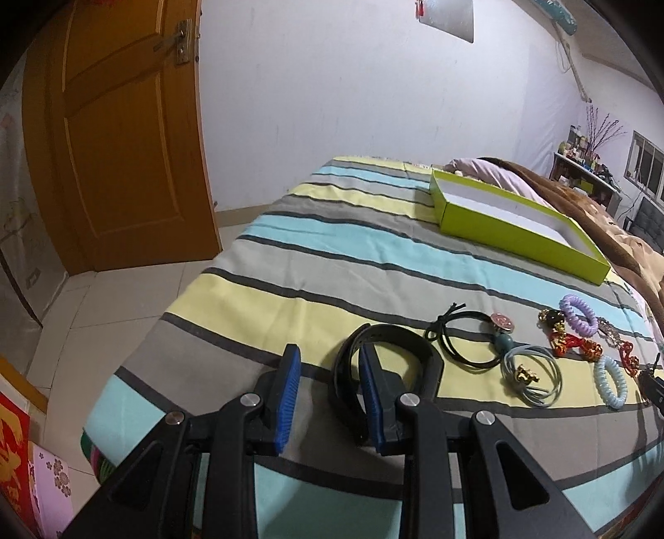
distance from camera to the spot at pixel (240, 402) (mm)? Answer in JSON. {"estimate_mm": 75}
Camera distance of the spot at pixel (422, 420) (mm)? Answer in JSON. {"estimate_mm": 66}
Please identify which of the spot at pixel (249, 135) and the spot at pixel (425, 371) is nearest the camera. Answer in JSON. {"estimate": "spot at pixel (425, 371)"}
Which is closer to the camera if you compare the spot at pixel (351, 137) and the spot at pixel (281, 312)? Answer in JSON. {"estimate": "spot at pixel (281, 312)"}
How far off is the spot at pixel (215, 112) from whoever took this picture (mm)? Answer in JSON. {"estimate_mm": 888}
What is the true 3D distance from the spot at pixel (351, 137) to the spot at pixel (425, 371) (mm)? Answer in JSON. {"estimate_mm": 1275}
